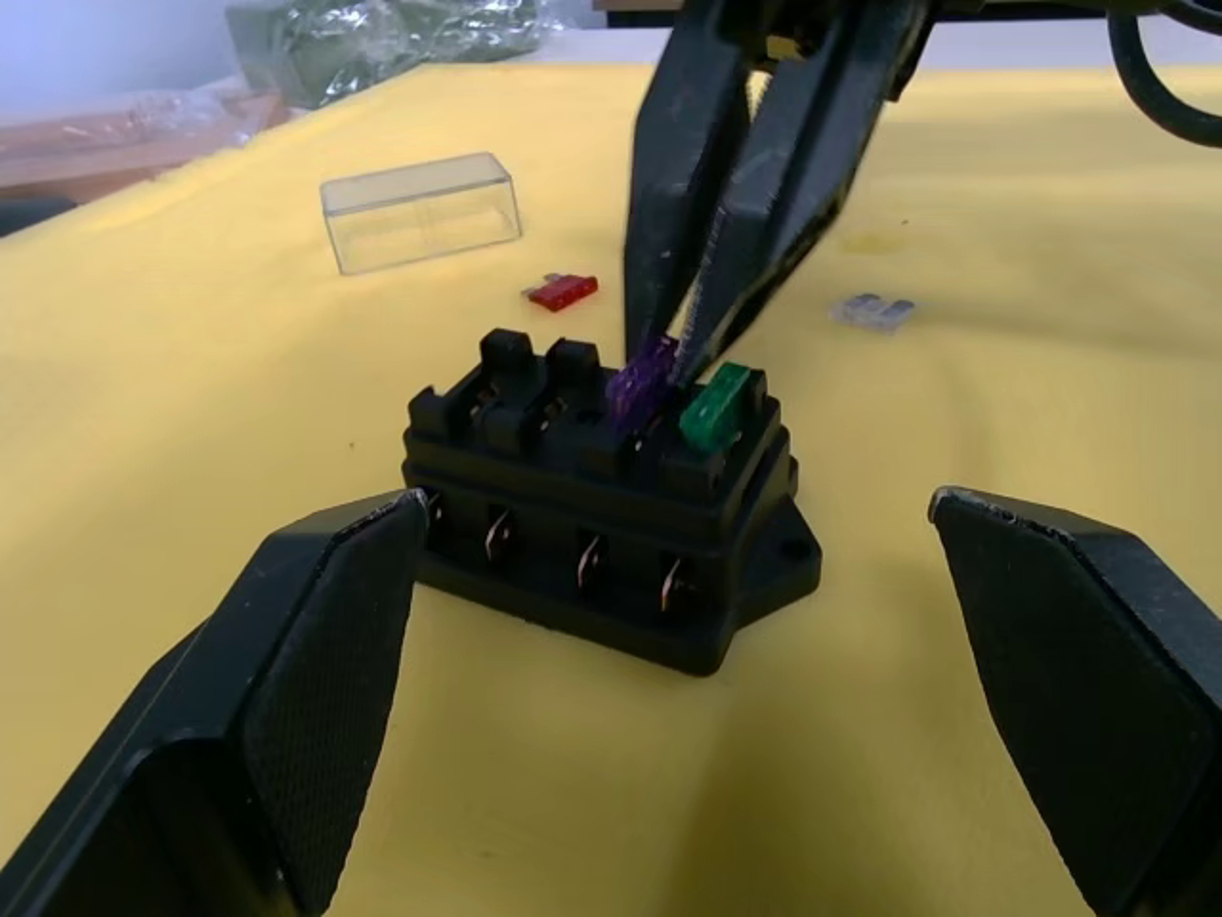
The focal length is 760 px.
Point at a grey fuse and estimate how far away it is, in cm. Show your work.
Position in the image: (875, 312)
Opposite edges: (836, 306), (907, 318)
Size in the image = √((907 - 836)² + (318 - 306)²) = 72 px
Physical size ≈ 2.0 cm
Distance from the camera = focal length × physical size / size in the image = 760 × 2.0 / 72 = 21.1 cm
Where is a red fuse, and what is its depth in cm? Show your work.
Position in the image: (562, 291)
Opposite edges: (533, 303), (589, 275)
Size in the image = √((589 - 533)² + (303 - 275)²) = 63 px
Physical size ≈ 2.0 cm
Distance from the camera = focal length × physical size / size in the image = 760 × 2.0 / 63 = 24.1 cm
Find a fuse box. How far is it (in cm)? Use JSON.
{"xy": [600, 497], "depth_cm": 12.2}
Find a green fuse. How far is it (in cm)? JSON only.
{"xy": [711, 405], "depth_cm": 11.8}
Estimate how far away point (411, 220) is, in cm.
28.2
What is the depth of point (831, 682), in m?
0.114
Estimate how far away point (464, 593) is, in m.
0.137
